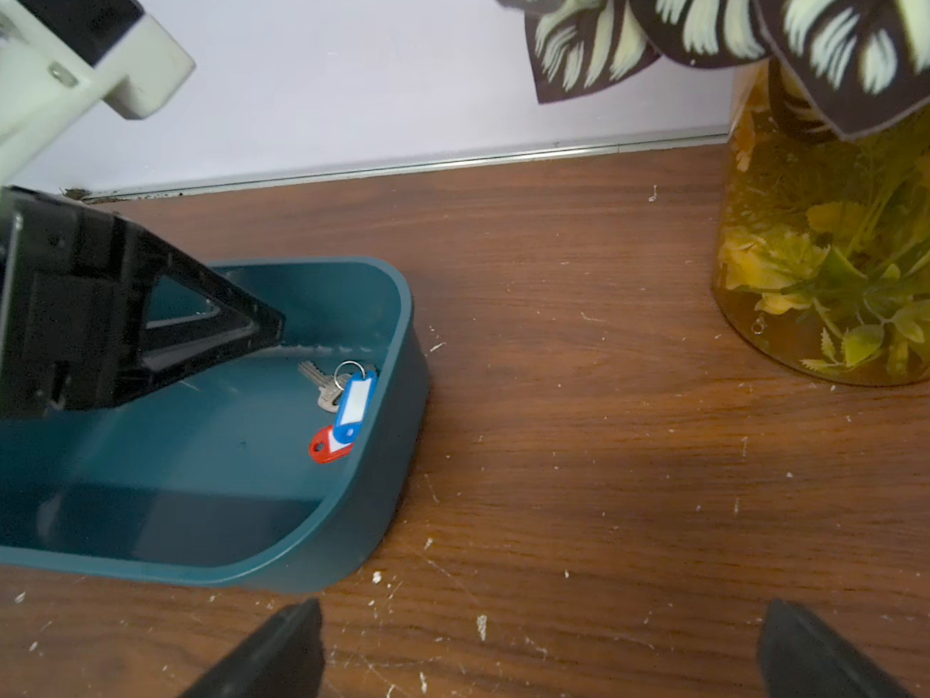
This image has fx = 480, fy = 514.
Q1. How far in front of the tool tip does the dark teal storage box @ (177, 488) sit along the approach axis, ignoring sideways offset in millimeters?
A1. 160

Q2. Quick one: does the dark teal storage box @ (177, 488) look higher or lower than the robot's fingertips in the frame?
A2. higher

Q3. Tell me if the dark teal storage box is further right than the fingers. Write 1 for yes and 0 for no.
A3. 0

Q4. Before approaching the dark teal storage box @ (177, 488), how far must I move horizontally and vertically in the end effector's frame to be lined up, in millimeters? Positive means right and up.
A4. -208, -103

